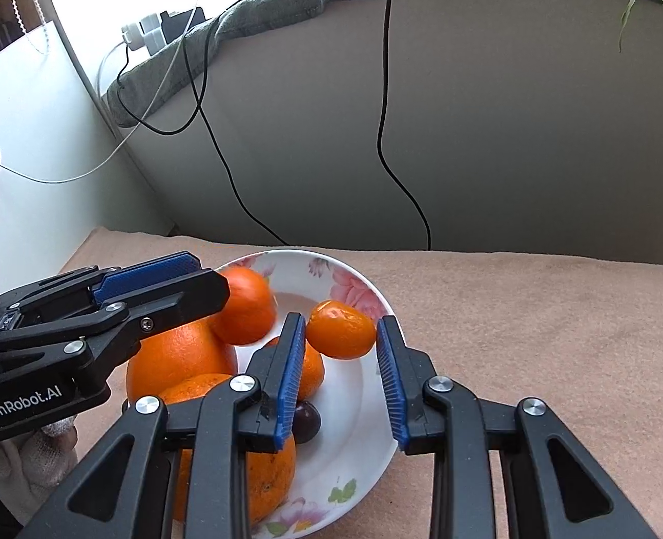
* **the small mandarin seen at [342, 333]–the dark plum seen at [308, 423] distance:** 5.9 centimetres
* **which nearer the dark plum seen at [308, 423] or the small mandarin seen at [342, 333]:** the small mandarin
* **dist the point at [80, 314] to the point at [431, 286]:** 20.4 centimetres
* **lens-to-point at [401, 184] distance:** 32.0 centimetres
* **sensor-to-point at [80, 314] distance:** 12.3 centimetres
